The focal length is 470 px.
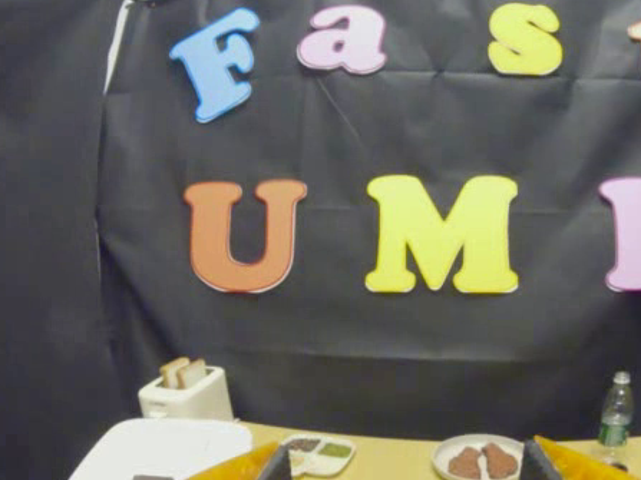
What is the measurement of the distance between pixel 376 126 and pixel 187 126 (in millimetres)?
514

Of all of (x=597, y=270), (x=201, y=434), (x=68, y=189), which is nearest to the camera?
(x=201, y=434)

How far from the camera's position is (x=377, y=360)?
1.068 metres

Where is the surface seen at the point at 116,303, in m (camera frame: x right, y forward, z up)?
(-0.573, 1.191, -0.185)

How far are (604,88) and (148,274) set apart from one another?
1.348 metres

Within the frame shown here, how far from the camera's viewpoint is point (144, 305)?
1170 mm

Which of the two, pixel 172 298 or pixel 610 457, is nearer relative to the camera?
pixel 610 457

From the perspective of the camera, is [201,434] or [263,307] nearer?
[201,434]

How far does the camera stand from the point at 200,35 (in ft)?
3.978

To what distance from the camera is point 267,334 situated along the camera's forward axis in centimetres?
113.0

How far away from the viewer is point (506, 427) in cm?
97.3

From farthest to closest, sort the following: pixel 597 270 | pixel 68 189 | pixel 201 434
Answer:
pixel 68 189 → pixel 597 270 → pixel 201 434

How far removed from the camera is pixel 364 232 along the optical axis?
111.8 centimetres

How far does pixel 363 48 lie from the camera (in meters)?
1.148

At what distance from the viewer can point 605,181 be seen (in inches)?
39.04

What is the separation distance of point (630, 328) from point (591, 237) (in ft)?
0.924

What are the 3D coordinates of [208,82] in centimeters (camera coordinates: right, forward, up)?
(-32.4, 119.9, 49.6)

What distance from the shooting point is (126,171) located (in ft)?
3.880

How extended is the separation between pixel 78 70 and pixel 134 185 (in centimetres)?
42.5

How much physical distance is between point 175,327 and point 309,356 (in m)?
0.366

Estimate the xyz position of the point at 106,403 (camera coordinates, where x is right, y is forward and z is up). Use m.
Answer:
(-0.605, 1.099, -0.484)

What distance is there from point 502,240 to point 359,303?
15.27 inches
